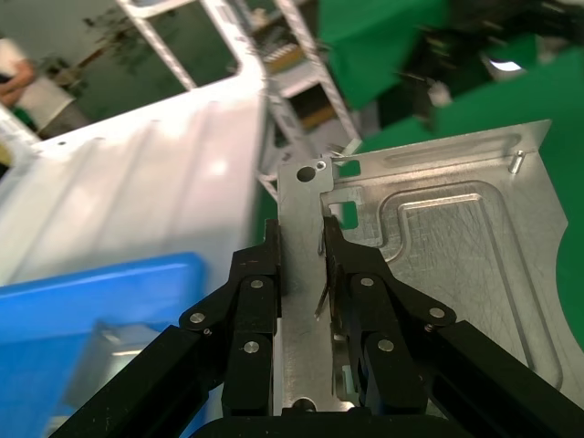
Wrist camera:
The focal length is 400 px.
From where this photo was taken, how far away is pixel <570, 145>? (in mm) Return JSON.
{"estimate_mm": 608}
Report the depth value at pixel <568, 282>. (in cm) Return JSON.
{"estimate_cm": 48.8}
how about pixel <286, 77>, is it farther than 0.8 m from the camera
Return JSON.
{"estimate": true}
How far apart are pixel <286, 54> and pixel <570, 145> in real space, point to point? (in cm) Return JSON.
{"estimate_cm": 125.2}
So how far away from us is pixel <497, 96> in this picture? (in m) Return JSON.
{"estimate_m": 0.746}
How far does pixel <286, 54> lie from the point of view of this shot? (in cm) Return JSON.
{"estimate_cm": 163.5}
